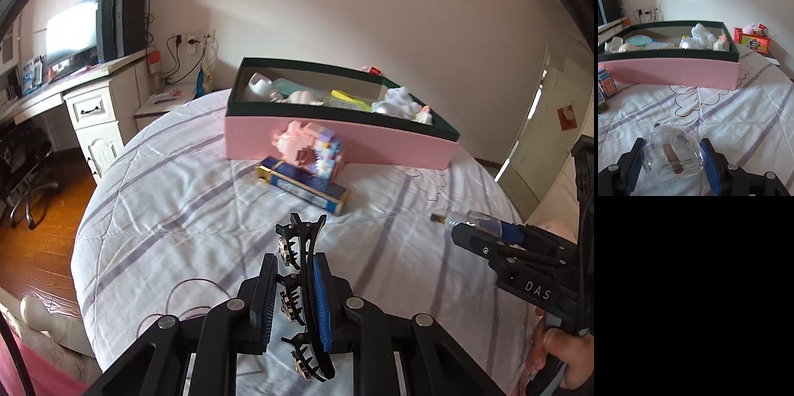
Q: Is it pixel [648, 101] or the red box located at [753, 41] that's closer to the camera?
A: pixel [648, 101]
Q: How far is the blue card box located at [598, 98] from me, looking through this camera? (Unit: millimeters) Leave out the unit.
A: 162
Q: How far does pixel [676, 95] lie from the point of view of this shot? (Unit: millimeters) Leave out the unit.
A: 186
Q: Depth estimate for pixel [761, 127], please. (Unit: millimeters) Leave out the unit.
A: 146
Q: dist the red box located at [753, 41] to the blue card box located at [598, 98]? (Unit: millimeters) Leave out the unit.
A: 1246
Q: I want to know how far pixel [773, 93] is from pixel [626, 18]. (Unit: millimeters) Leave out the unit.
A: 1466
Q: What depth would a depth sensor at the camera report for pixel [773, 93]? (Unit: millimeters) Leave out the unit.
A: 194
